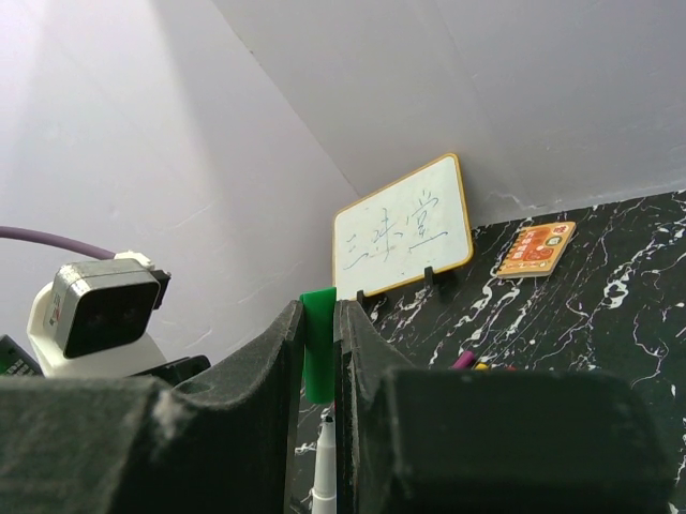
The point at (491, 156) has a depth from the camera of 682 millimeters.
The point at (588, 221) has a depth from the camera of 565 millimeters.
The point at (149, 120) has a depth from the camera of 772 millimeters.
The point at (259, 469) has a depth from the camera of 60 millimeters.
The point at (192, 105) has a depth from the camera of 813 millimeters.
The point at (563, 196) has a depth from the camera of 635 millimeters.
The point at (392, 238) has a depth from the camera of 760 millimeters.
The distance of the point at (563, 196) from the point at (259, 469) is about 683 millimeters.
